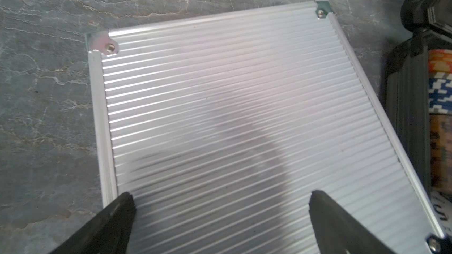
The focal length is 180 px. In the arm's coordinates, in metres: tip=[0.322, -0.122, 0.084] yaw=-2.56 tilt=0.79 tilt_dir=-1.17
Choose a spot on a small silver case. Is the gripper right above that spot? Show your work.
Small silver case: pixel (239, 112)
Going straight down, the gripper lands at: (216, 197)
Offset right in the image ~ 0.015 m
Offset up in the image ~ 0.051 m
Image right, in the arm's axes = (cos(yaw), sin(yaw)) = (cos(-2.56), sin(-2.56)) = (-0.836, -0.549)
Image up, in the arm's axes = (-sin(yaw), cos(yaw)) = (0.549, -0.836)
Move = offset right * image right + offset up * image up = 0.015 * (-0.836, -0.549) + 0.051 * (0.549, -0.836) = (0.015, -0.051) m
New position = tip + move = (0.322, -0.122) + (0.015, -0.051) = (0.337, -0.173) m
Distance to move = sqrt(0.015**2 + (-0.051)**2) = 0.053 m
Lined up (within 0.02 m)? 0.053 >= 0.02, so no
